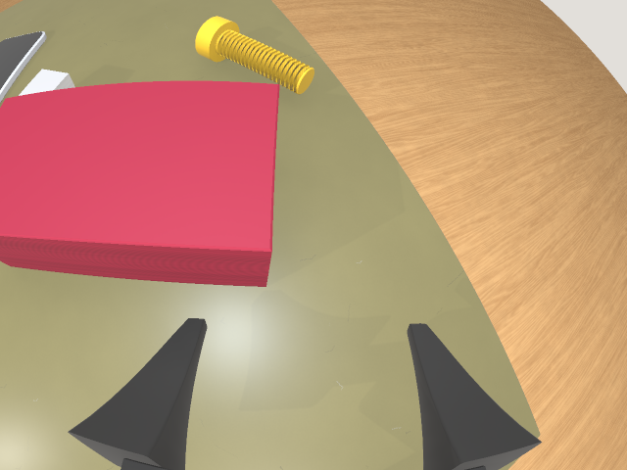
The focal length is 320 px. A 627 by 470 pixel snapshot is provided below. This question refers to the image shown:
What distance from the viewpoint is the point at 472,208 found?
3.422 ft

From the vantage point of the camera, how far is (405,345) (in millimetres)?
151

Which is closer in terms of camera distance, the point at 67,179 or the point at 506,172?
the point at 67,179

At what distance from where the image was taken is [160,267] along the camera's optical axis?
11.9 cm

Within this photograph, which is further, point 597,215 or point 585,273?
point 597,215

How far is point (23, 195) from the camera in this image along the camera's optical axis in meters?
0.09

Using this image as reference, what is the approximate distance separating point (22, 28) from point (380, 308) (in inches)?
16.96

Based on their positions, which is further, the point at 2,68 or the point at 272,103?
the point at 2,68

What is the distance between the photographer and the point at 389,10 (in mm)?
1482

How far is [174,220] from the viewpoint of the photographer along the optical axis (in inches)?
3.90

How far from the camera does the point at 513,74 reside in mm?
1500

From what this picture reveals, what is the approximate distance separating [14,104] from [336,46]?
139.1cm

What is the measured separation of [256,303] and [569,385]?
132.7 cm

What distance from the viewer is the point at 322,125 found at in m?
0.19

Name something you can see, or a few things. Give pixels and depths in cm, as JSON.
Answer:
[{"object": "bolt", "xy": [251, 54], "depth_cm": 17.9}, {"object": "box", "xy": [141, 181], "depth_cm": 10.2}]

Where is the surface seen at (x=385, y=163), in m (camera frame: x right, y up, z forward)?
(0.044, 0.044, 0.190)

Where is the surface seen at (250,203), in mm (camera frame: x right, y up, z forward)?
(-21, 11, 106)

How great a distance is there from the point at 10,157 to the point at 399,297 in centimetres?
19.9
